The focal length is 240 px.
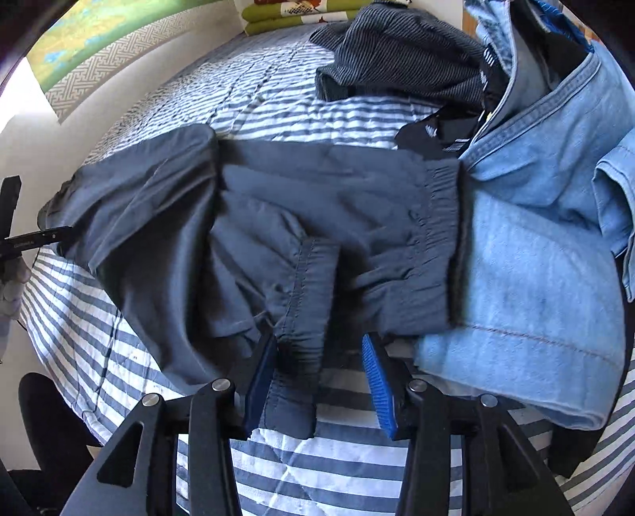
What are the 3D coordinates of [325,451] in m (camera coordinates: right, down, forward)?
(0.004, 0.097, 0.109)

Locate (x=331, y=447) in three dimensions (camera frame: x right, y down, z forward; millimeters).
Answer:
(7, 94, 110)

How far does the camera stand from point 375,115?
21.6cm

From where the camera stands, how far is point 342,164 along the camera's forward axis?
0.17m

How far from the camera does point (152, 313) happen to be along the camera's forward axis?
144 mm

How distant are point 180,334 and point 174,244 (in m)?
0.07

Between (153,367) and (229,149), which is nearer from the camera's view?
(153,367)

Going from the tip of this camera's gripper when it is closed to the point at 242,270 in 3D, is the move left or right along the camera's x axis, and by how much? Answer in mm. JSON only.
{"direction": "left", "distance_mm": 48}

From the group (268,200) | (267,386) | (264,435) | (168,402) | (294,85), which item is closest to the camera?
(168,402)

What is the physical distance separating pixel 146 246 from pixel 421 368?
206mm

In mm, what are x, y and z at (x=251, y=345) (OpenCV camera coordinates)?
(-38, 41, 133)

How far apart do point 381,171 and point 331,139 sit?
8.1 cm

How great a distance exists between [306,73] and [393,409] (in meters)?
0.46

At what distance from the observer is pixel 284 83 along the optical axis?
0.31 meters

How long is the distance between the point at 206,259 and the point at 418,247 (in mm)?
135

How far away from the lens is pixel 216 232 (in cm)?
16.1

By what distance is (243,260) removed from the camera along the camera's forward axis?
0.15m

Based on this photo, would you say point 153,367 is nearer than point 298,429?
No

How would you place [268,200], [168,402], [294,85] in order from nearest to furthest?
1. [168,402]
2. [268,200]
3. [294,85]

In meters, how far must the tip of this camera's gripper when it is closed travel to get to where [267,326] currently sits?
0.03

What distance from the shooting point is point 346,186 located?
159 mm

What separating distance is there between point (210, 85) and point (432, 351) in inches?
25.10

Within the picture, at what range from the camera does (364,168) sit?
166 mm

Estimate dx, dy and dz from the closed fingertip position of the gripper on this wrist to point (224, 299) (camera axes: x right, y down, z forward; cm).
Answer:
(-5.9, -2.1, 1.5)

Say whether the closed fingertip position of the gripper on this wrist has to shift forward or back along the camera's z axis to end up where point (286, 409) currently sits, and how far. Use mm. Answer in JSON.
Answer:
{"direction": "back", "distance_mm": 23}

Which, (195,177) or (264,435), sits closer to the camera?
(264,435)

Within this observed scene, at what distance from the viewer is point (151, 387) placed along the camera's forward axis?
0.14 meters
